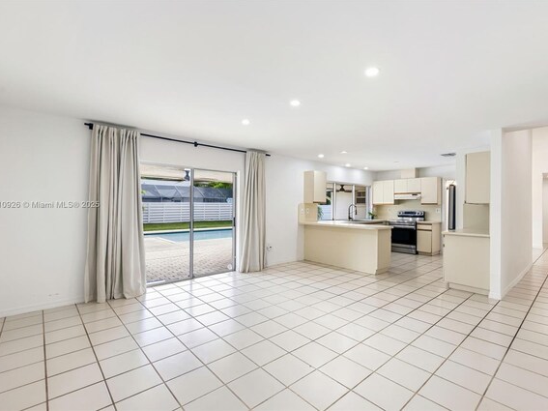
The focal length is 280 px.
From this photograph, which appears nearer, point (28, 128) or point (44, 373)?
point (44, 373)

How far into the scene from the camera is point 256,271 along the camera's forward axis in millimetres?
5737

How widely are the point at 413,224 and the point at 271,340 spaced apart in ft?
20.5

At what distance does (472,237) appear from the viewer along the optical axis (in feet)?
14.2

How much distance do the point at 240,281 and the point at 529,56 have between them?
4.63 meters

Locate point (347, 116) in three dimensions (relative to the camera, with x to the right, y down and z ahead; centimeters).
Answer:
(96, -116, 359)

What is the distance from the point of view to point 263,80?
101 inches

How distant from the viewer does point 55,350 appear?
272cm

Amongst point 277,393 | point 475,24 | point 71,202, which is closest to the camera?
point 475,24

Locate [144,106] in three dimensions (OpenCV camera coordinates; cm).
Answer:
(-153, -117, 337)

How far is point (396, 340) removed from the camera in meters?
2.77

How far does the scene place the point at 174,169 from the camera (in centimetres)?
512

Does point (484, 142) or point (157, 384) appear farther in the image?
point (484, 142)

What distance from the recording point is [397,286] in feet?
15.2

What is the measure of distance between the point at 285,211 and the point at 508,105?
4.40 meters

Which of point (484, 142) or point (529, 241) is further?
point (529, 241)

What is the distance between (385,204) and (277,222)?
4.20 m

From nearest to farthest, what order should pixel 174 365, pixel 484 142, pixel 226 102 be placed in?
pixel 174 365
pixel 226 102
pixel 484 142

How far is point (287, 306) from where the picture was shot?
3.78m

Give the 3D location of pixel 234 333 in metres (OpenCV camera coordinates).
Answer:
(-0.42, 1.36, 3.00)

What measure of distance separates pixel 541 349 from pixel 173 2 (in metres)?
4.12

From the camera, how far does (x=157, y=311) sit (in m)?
3.64

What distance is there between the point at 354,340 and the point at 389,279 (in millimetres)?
2632
